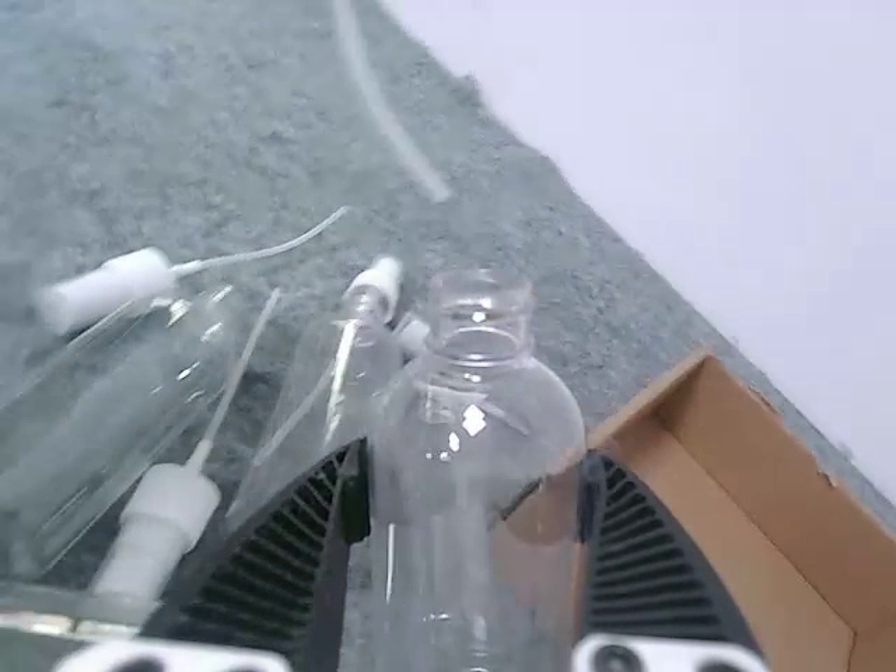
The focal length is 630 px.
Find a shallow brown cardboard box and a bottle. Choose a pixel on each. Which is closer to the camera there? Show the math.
Shallow brown cardboard box: at (804, 560), depth ≈ 31.4 cm
Bottle: at (478, 448), depth ≈ 11.8 cm
Compare the depths: 11.8 < 31.4
Closer: bottle
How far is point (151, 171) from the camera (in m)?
0.30
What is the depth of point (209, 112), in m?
0.35
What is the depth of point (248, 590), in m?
0.09
